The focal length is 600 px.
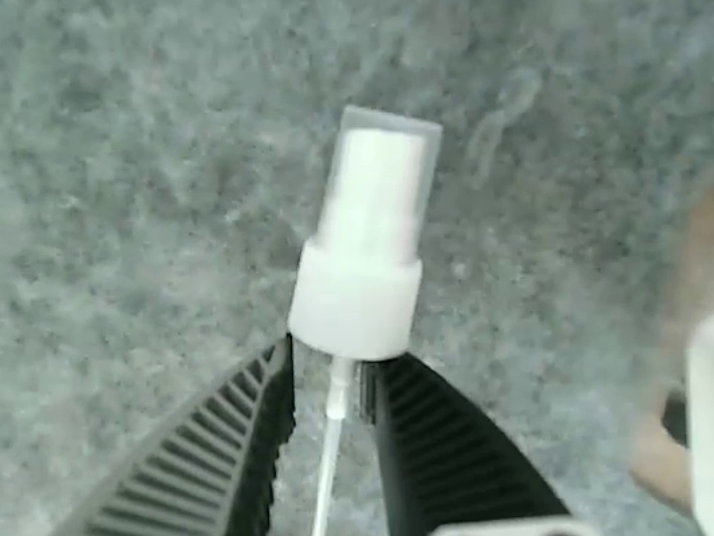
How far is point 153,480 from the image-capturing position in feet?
0.291

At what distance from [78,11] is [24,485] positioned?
114mm

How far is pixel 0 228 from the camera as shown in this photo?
0.442ft

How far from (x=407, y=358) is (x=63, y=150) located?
0.277ft

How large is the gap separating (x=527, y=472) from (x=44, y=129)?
0.115 m

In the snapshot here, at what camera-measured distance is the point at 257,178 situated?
5.00 inches

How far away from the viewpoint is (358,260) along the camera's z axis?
0.108 metres

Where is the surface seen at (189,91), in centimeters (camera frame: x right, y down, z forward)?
(-3.4, -3.6, 12.4)

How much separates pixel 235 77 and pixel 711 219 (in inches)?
3.95

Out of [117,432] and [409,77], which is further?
[117,432]

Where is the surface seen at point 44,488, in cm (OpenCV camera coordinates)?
(-7.9, 5.6, 15.1)

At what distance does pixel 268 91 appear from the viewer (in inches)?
4.81

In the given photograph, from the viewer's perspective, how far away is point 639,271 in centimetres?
12.7

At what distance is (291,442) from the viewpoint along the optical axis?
145mm

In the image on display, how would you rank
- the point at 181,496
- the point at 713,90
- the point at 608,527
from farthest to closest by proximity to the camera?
1. the point at 608,527
2. the point at 713,90
3. the point at 181,496

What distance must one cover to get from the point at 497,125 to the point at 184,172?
65 millimetres

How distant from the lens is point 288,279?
0.436 ft

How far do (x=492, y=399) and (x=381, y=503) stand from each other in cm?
3.8

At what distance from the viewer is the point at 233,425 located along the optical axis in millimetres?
99

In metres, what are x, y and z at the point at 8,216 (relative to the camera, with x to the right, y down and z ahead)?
(-0.077, -0.011, 0.134)

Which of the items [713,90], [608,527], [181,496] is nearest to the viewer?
[181,496]

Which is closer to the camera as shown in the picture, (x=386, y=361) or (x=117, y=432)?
(x=386, y=361)

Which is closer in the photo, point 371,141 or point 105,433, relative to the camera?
point 371,141
